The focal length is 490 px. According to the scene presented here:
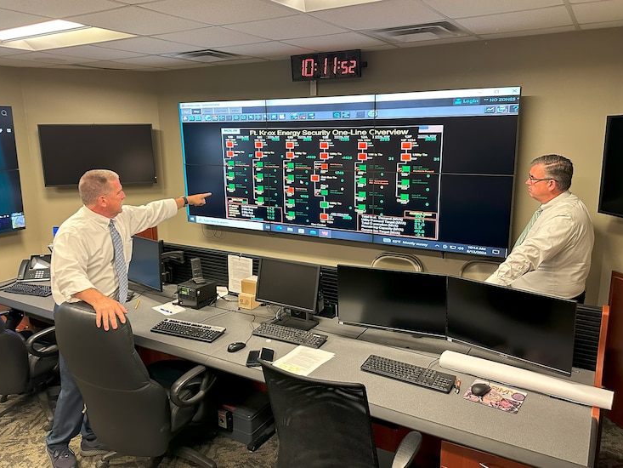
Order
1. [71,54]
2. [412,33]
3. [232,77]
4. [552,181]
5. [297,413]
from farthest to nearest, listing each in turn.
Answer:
[232,77] > [71,54] > [412,33] > [552,181] > [297,413]

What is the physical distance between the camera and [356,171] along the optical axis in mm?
4376

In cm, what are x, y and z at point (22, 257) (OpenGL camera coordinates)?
(-294, -24, -496)

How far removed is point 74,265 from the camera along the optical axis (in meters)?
2.43

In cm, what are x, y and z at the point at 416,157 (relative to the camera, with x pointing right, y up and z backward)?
(88, 63, -407)

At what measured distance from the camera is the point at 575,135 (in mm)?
3509

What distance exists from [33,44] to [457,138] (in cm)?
342

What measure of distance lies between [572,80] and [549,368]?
2315 millimetres

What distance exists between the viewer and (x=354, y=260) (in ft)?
15.2

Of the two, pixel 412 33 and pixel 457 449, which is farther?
pixel 412 33

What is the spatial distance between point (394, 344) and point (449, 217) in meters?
1.75

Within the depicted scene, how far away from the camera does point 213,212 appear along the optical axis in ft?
17.4

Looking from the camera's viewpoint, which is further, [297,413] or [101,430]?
[101,430]

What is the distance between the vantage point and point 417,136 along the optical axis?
4.03m

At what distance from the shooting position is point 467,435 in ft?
5.77

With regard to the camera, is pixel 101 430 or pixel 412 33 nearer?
pixel 101 430

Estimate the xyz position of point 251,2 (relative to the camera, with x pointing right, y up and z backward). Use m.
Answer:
(-0.32, 1.22, -2.58)

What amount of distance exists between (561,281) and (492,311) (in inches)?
34.7

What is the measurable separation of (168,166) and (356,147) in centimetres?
243

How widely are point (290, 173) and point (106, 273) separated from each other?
242 centimetres

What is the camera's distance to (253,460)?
2.69 metres

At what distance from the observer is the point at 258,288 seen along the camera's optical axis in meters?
2.94

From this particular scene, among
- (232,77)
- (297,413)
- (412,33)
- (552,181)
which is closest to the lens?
(297,413)
